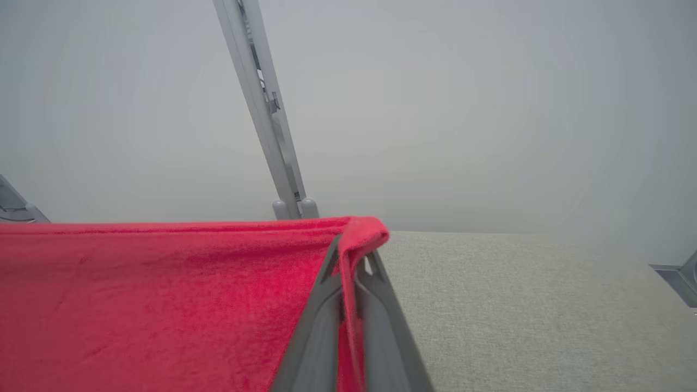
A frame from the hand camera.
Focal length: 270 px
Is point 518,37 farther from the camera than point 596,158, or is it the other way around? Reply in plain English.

Depth comparison of point 518,37 and point 596,158: the farther is point 596,158.

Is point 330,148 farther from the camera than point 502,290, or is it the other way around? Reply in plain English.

Depth comparison of point 330,148 and point 502,290: the farther is point 330,148.

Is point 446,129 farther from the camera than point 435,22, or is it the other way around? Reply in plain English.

Depth comparison of point 446,129 and point 435,22: the farther is point 446,129.

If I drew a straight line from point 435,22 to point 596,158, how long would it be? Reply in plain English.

A straight line from point 435,22 to point 596,158 would be 33 cm long.

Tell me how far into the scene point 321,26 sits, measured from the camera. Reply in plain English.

Point 321,26 appears at a camera distance of 37 cm.

